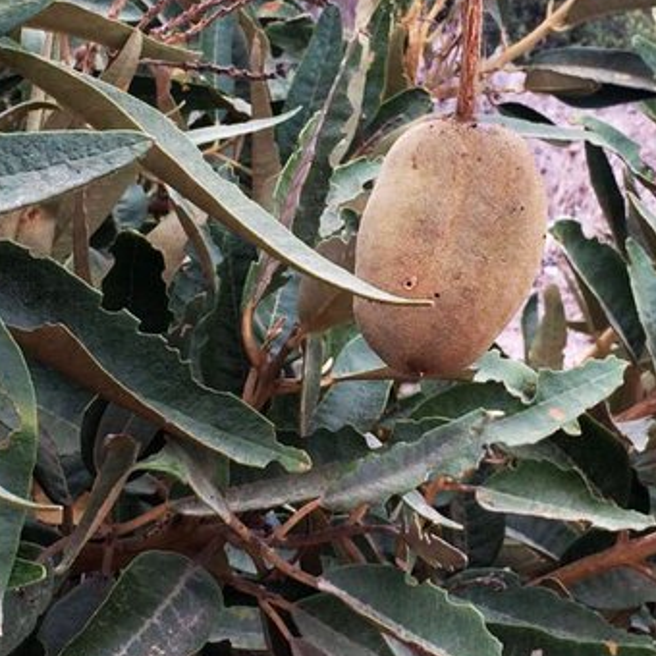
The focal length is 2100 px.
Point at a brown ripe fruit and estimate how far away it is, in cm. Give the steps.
Location: (448, 244)
Edges: (415, 375), (481, 124)
Apparent size = √((481 − 415)² + (375 − 124)²) = 260 px
True size ≈ 5.1 cm
Depth = focal length × true size ÷ apparent size = 2100 × 5.1 ÷ 260 = 41.2 cm
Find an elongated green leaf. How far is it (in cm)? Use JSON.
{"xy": [180, 168], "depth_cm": 34.6}
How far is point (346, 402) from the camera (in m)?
0.458
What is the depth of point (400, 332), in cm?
40.8
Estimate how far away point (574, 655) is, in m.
0.462
